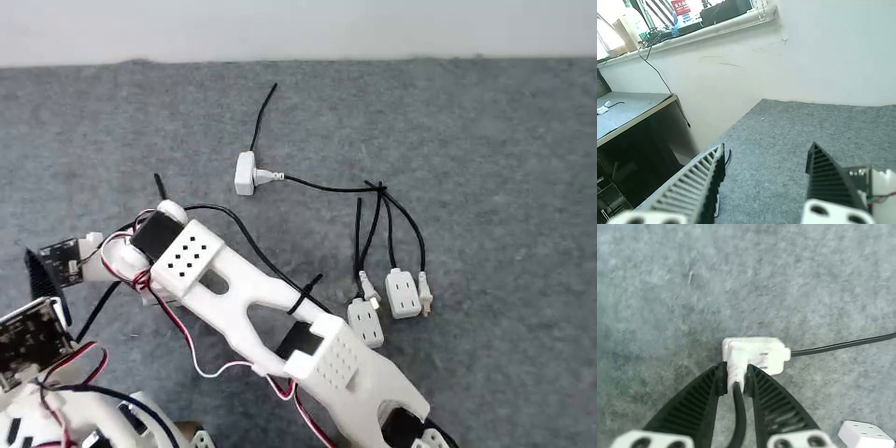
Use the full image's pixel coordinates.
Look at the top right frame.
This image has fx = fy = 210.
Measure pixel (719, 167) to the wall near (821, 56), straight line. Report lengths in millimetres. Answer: about 474 mm
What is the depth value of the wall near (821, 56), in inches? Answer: about 20.0 in
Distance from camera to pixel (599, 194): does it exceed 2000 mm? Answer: no
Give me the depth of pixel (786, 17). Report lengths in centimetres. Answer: about 51.5 cm
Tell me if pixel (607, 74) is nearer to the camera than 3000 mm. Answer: yes
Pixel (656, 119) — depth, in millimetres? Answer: about 1481 mm
